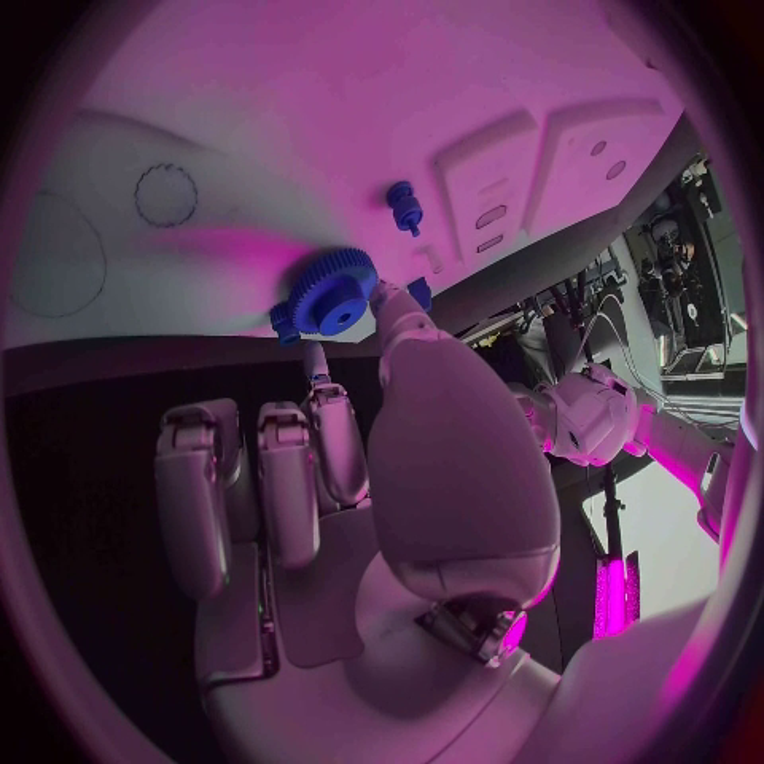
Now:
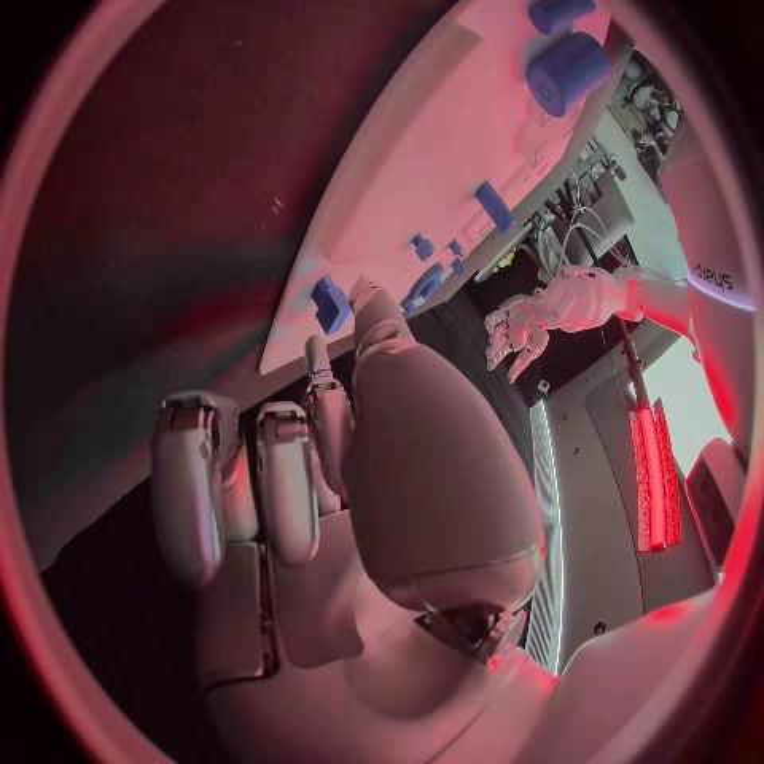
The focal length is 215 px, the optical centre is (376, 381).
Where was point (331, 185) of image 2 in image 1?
out of view
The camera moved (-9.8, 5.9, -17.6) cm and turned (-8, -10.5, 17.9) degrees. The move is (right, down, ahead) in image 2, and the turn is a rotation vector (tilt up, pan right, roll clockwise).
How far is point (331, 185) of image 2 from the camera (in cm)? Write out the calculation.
Same point in image 1: out of view, so can't triangulate
Depth by eye: about 8.1 cm
